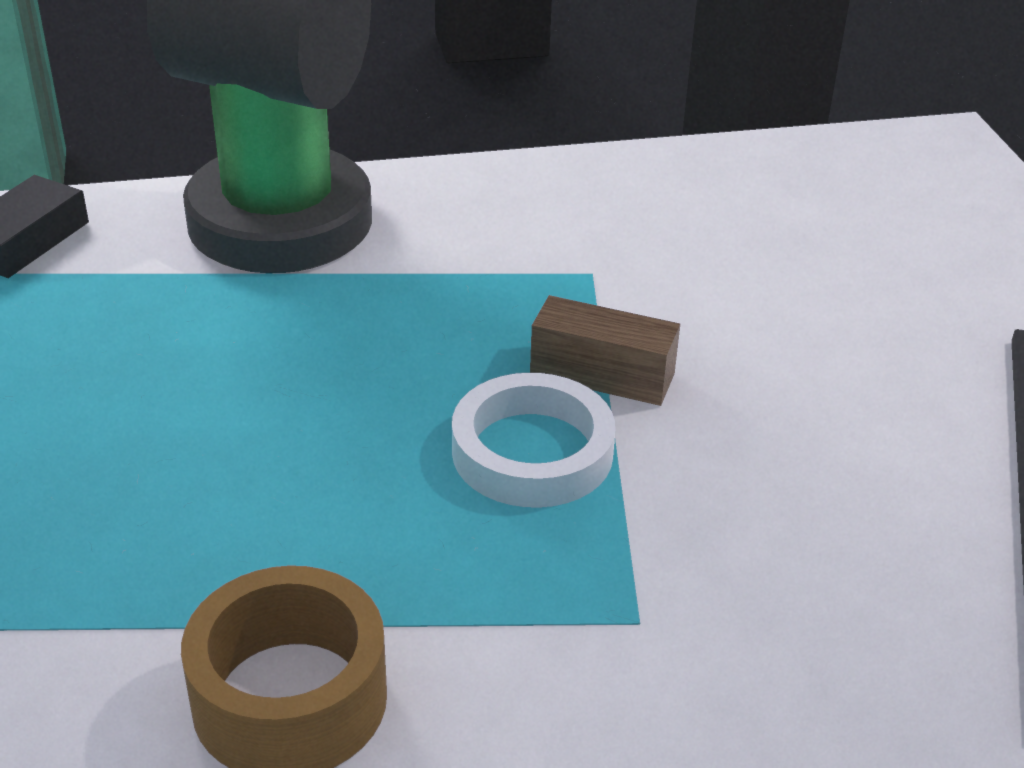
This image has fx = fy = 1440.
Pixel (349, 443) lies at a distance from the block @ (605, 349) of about 18 cm.
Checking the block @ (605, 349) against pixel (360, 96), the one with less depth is the block @ (605, 349).
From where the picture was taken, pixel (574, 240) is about 112 cm away.
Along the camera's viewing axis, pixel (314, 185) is 107 cm out.
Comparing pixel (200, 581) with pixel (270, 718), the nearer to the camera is pixel (270, 718).
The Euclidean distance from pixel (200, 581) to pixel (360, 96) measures 221 cm.
